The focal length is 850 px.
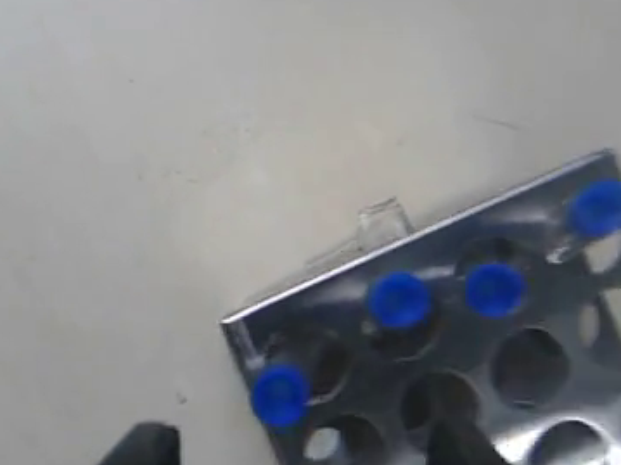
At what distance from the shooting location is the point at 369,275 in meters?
0.213

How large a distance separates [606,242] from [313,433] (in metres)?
0.089

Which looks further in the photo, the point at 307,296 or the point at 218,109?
the point at 218,109

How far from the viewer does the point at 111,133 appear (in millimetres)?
294

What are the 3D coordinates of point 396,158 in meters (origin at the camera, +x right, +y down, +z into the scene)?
(0.031, -0.027, 0.305)

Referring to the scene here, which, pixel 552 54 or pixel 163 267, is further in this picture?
pixel 552 54

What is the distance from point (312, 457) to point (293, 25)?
160 mm

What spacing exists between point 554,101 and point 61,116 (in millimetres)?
175

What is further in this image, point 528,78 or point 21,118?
point 528,78

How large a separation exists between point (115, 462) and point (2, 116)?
0.219 metres

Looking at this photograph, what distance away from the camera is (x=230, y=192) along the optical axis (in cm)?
29.7

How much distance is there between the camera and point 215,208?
29.6 cm

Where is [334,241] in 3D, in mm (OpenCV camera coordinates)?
(9, 3, 299)

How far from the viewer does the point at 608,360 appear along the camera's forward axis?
0.220 metres

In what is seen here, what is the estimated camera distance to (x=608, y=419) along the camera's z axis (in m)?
0.218

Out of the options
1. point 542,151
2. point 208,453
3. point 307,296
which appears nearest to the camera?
point 307,296

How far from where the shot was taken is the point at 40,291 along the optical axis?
287 millimetres

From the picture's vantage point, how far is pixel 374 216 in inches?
11.79

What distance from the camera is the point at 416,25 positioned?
1.014 feet

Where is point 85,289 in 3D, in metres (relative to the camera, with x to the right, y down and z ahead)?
(-0.076, 0.019, 0.288)

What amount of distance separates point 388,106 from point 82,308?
128 millimetres

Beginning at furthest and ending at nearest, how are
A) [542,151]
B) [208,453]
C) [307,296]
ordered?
[542,151] → [208,453] → [307,296]

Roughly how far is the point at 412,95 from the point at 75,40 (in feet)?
0.390
